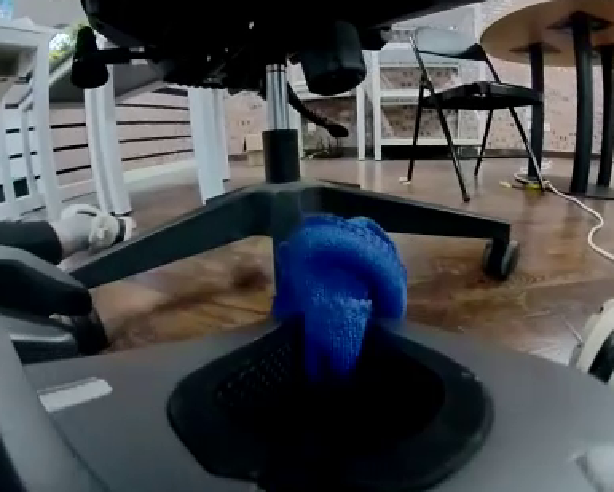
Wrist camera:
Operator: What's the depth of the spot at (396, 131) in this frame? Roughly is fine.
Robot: 2.34 metres
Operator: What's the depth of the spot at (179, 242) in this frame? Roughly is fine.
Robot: 0.29 metres
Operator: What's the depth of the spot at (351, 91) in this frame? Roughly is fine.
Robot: 1.95 metres
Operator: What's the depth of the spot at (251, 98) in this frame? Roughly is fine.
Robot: 2.55 metres
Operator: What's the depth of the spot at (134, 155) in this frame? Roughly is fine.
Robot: 2.09 metres
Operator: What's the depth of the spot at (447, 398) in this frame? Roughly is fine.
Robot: 0.05 metres
